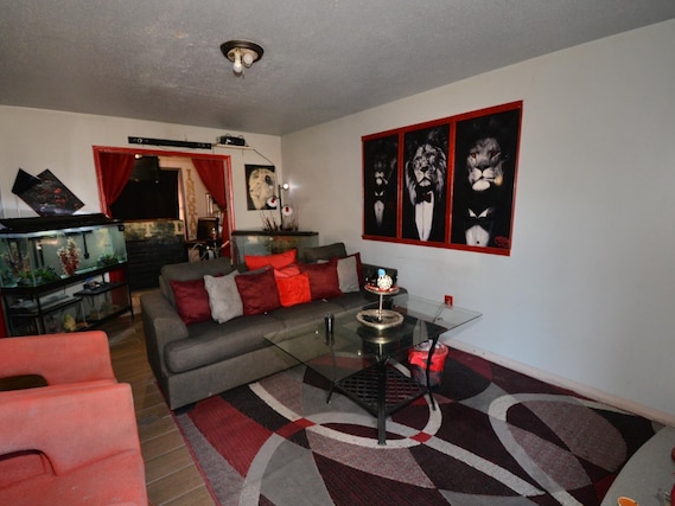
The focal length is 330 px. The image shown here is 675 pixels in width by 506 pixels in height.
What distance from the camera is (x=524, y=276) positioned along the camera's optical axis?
2801mm

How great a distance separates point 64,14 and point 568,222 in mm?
3574

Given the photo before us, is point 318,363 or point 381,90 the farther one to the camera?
point 381,90

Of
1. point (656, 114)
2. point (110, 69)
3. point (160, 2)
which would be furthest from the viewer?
point (110, 69)

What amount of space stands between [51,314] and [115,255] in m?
0.98

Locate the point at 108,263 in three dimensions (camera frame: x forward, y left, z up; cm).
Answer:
(407, 284, -13)

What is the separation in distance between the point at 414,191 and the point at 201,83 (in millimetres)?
2322

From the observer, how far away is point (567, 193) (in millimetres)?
2502

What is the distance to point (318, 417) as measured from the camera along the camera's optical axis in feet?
7.55

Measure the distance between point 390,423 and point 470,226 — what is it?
1.89 meters

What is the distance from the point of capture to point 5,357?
5.22 feet

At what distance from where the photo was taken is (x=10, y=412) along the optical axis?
3.57ft

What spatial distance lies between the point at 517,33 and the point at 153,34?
238 centimetres

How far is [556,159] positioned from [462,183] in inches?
30.5

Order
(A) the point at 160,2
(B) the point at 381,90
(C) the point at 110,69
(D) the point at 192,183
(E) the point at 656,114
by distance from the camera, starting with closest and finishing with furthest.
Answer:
(A) the point at 160,2 < (E) the point at 656,114 < (C) the point at 110,69 < (B) the point at 381,90 < (D) the point at 192,183

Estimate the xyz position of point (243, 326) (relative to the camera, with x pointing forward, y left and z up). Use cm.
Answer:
(272, 78, -61)

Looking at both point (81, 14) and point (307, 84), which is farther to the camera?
point (307, 84)

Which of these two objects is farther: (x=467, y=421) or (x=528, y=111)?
(x=528, y=111)

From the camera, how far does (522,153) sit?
2702 mm

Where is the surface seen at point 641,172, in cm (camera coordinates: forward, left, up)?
(217, -204, 54)

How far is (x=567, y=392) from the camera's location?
2549 mm

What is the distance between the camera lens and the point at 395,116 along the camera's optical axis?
3646mm

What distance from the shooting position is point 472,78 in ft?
9.66
